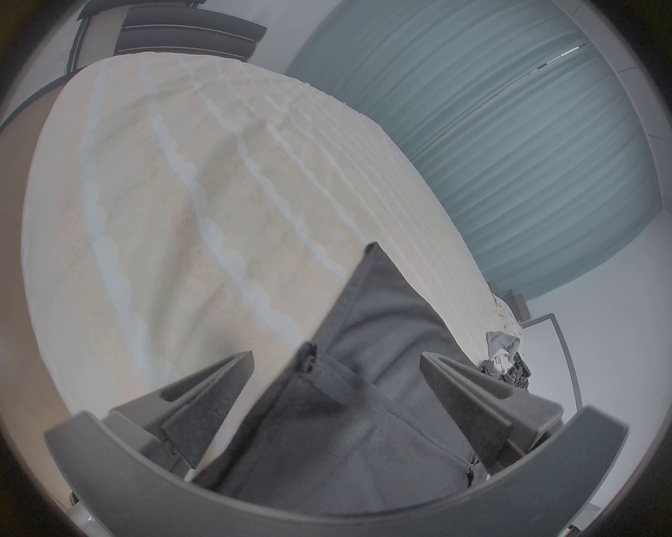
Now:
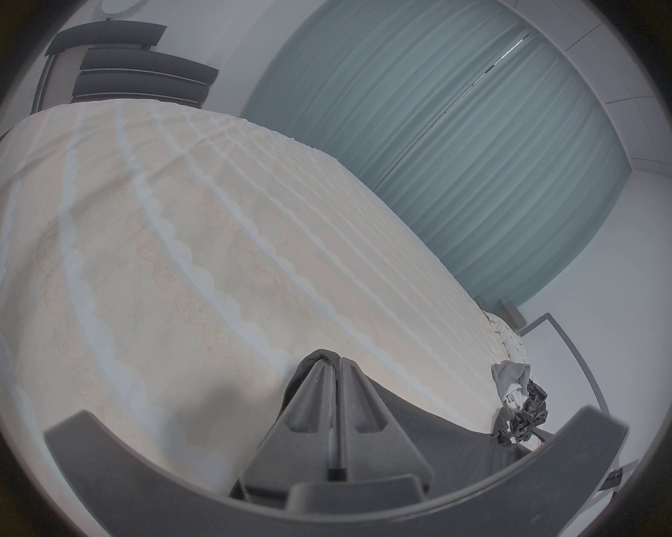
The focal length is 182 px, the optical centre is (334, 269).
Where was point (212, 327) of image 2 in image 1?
[335, 216]
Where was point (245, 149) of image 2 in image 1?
[319, 113]
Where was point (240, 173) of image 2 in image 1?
[324, 134]
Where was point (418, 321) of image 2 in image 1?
[434, 263]
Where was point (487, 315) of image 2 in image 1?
[496, 298]
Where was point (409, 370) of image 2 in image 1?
[424, 283]
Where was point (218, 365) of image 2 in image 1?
[340, 232]
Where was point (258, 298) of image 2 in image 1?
[352, 210]
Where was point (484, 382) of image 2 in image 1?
[477, 335]
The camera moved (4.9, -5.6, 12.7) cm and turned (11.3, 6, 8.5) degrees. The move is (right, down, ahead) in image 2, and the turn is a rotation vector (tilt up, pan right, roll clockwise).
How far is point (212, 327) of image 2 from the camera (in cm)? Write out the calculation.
Same point in image 1: (335, 216)
Lens distortion: too large to triangulate
Depth by eye ≈ 10.0 cm
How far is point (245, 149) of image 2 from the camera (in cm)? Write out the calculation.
Same point in image 1: (319, 113)
Lens distortion: too large to triangulate
Depth by eye ≈ 31.3 cm
